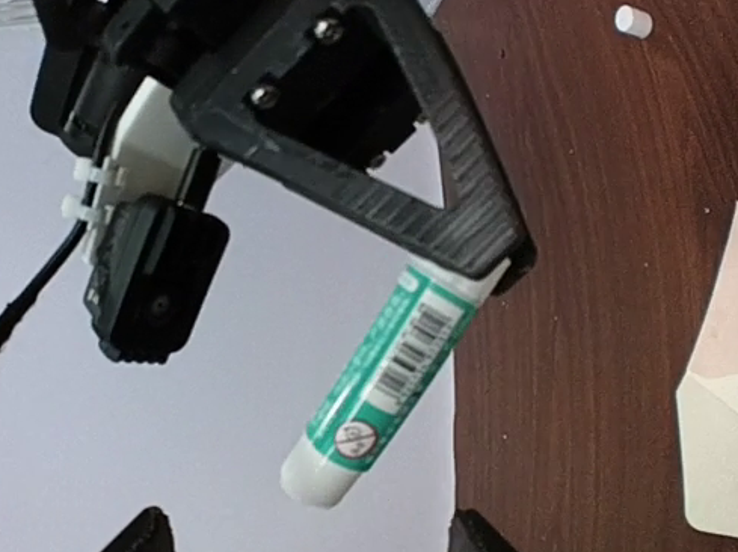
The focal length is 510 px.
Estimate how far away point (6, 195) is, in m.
0.66
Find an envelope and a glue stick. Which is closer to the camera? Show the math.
Envelope: at (725, 394), depth ≈ 22.1 cm
Glue stick: at (430, 309), depth ≈ 10.2 cm
Compare the depths: 10.2 < 22.1
Answer: glue stick
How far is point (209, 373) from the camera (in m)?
0.65
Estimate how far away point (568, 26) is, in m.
0.38
